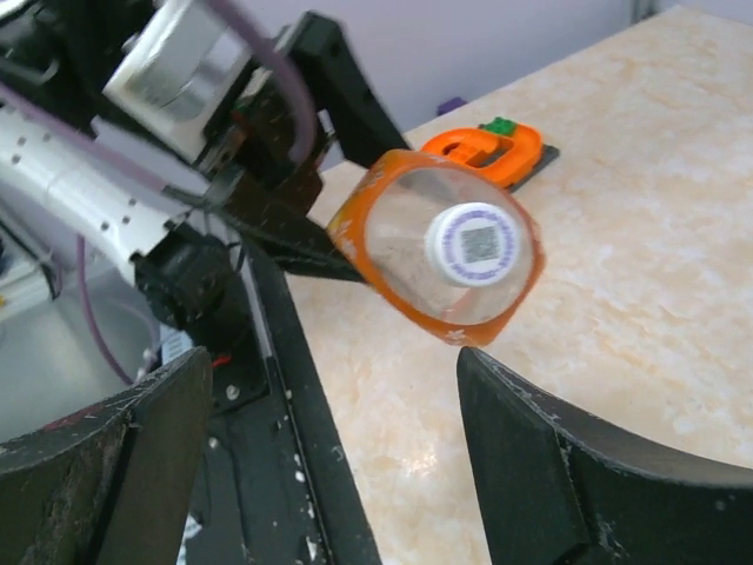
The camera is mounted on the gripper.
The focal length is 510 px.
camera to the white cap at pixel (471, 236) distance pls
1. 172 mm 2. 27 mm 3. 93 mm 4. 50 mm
1
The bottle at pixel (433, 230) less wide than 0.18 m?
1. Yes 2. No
1
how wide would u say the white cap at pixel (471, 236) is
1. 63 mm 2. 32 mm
2
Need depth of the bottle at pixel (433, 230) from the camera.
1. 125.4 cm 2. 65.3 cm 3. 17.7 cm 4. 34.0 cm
3
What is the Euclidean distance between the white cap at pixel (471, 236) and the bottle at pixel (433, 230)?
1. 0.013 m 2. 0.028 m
1
